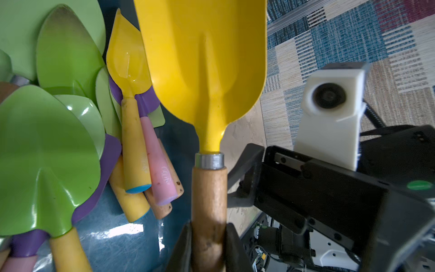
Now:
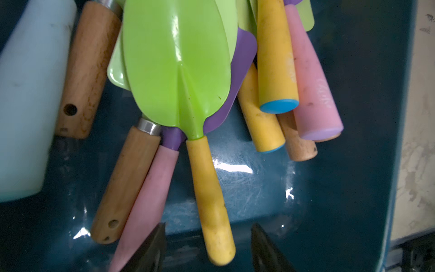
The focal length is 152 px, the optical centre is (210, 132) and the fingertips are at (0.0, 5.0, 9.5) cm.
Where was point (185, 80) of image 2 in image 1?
[50, 182]
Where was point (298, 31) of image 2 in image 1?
[150, 135]
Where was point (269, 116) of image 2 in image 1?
[135, 194]
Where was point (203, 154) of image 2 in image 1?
[70, 247]
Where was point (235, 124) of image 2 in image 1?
[108, 202]
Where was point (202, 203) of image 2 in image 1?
out of view
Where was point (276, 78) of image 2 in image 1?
[135, 171]
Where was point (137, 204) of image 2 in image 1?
out of view
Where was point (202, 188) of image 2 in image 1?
out of view
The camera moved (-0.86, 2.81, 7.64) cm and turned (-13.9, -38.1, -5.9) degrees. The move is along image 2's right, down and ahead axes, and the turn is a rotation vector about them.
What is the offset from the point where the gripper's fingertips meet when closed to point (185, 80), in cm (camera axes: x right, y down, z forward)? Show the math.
In image 1: (50, 182)
Lens distortion: small, but non-square pixels can throw off triangulation
Depth ≈ 10.7 cm
Right of the camera ≈ -1.8 cm
Down from the camera ≈ -3.4 cm
From the fingertips = (right, down, depth) - fingertips = (-1.8, -3.4, 10.7) - (0.0, 5.0, 9.5) = (-1.8, -8.4, 1.2) cm
If I closed now, would that point be between the fingertips? no
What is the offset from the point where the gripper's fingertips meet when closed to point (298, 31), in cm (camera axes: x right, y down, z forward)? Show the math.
In image 1: (150, 135)
Lens distortion: small, but non-square pixels can throw off triangulation
Depth ≈ 11.6 cm
Right of the camera ≈ 6.7 cm
Down from the camera ≈ -7.2 cm
From the fingertips = (right, down, depth) - fingertips = (6.7, -7.2, 11.6) - (0.0, 5.0, 9.5) = (6.7, -12.2, 2.1) cm
If I closed now, would that point be between the fingertips? no
